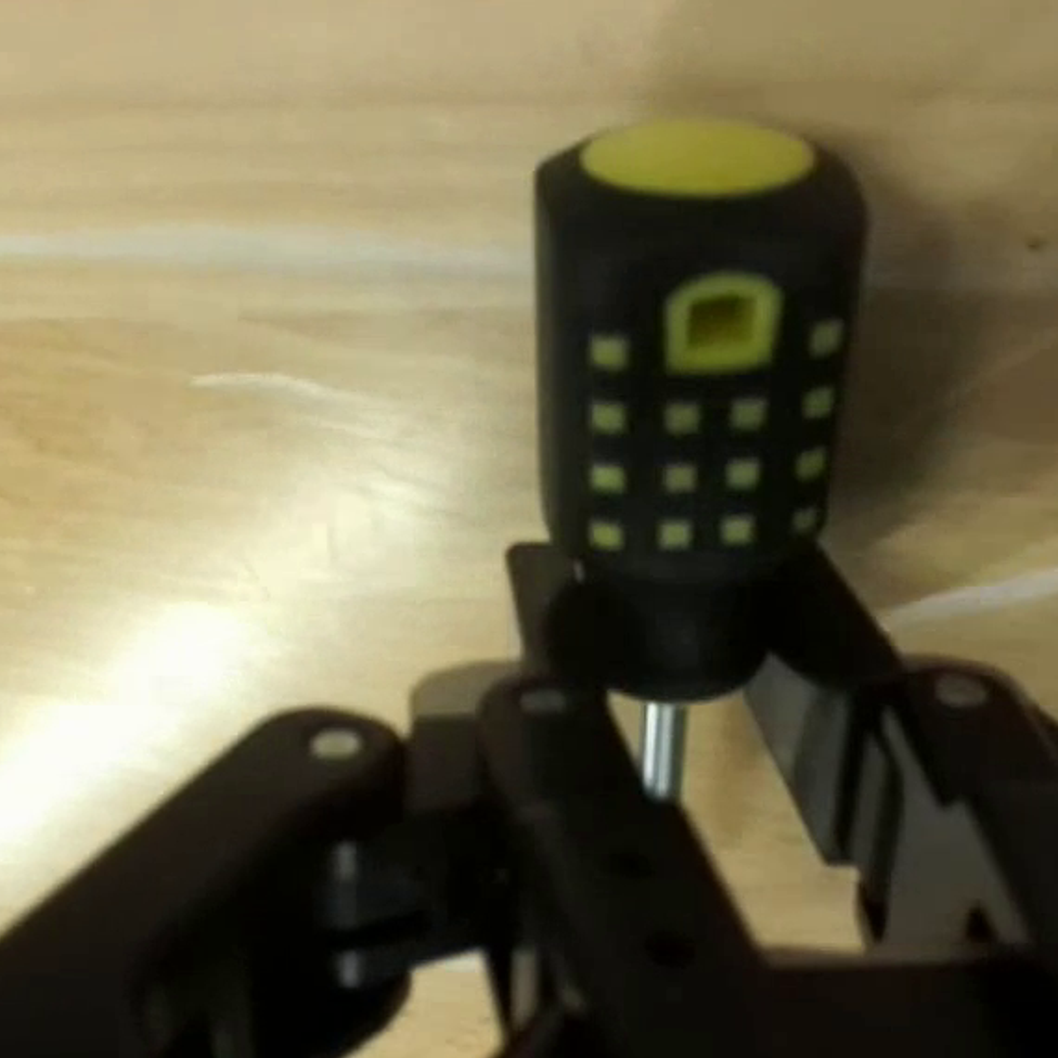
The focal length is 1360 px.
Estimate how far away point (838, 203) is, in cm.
13.0
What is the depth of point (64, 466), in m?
0.216
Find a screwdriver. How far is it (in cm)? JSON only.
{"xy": [702, 218], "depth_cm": 12.7}
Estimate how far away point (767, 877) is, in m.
0.230
